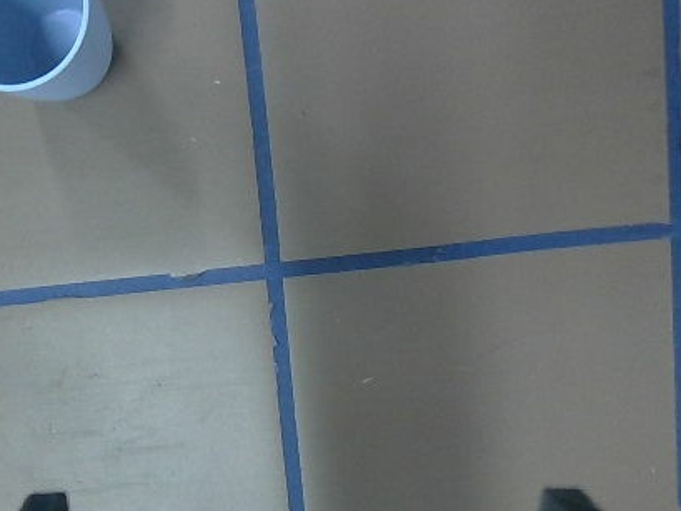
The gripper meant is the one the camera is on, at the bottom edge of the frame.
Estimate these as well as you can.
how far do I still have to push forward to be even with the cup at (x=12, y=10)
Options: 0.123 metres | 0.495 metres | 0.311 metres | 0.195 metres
0.311 metres
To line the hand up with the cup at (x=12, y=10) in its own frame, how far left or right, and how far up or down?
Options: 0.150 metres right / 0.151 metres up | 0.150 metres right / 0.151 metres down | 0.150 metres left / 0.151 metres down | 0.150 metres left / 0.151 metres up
0.150 metres left / 0.151 metres up
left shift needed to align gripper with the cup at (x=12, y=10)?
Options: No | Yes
Yes
